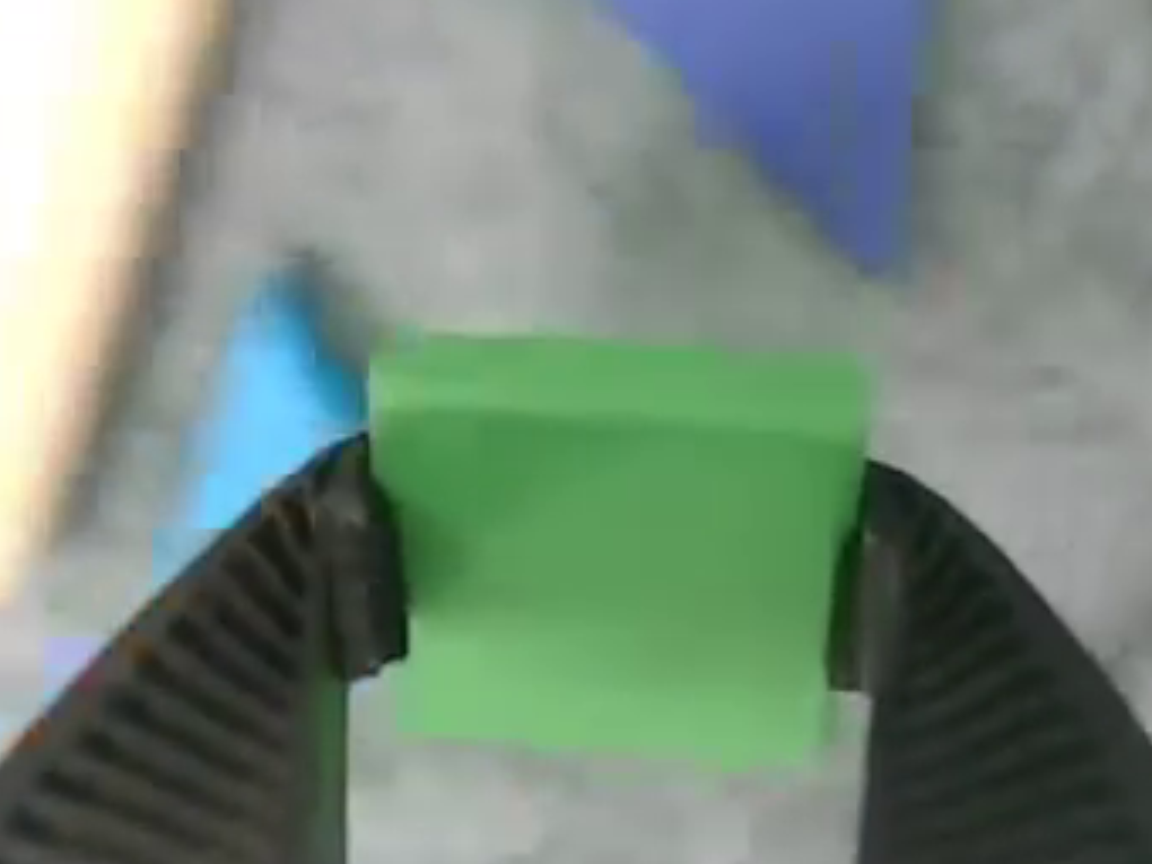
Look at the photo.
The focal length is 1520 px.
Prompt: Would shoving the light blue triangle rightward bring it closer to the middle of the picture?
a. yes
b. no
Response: a

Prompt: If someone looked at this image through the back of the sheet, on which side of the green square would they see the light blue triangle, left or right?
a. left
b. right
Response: b

